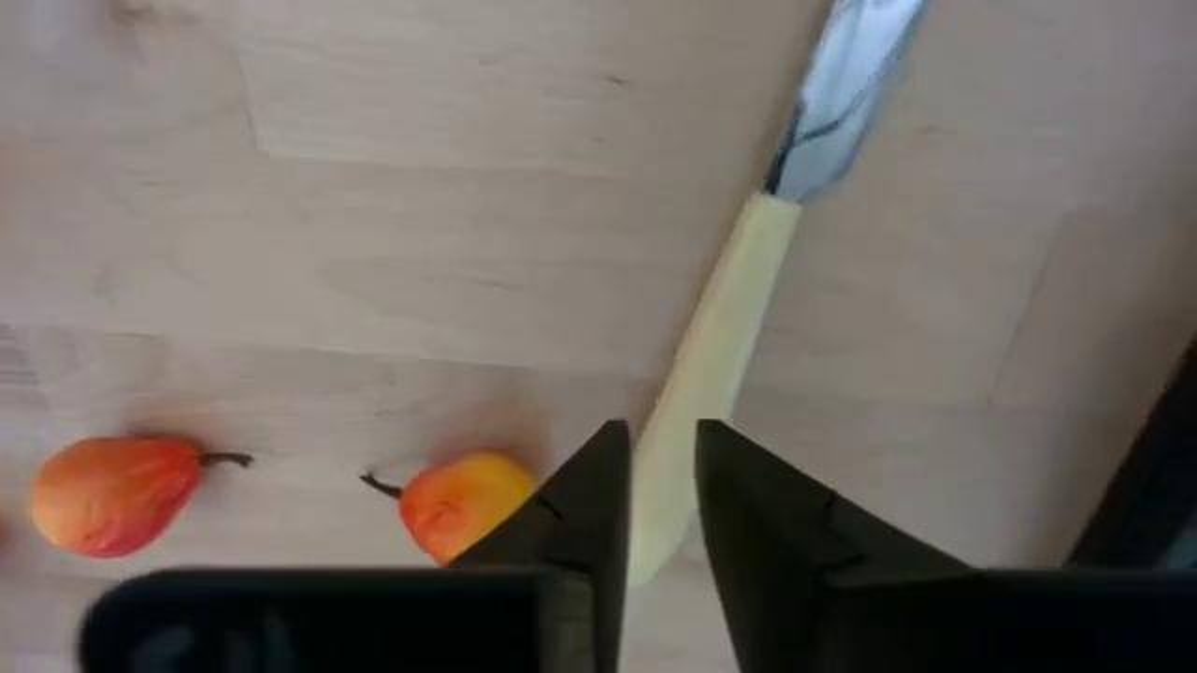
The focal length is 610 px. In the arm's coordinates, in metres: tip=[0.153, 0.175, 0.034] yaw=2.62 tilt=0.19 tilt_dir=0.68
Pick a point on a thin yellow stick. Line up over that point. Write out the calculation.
Thin yellow stick: pixel (721, 337)
Going straight down, the gripper lands at: (657, 347)
Error right in the image ≈ 0.014 m
Error up in the image ≈ 0.004 m
Image right, in the arm's axes = (cos(yaw), sin(yaw)) = (cos(2.62), sin(2.62)) = (-0.867, 0.498)
Image up, in the arm's axes = (-sin(yaw), cos(yaw)) = (-0.498, -0.867)
Move = error right × image right + error up × image up = 0.014 × (-0.867, 0.498) + 0.004 × (-0.498, -0.867) = (-0.014, 0.004) m
New position = tip + move = (0.153, 0.175) + (-0.014, 0.004) = (0.139, 0.179) m
Length of the move = √((-0.014)² + 0.004²) = 0.015 m
Lined up before the move (within 0.02 m)? 0.015 < 0.02, so yes
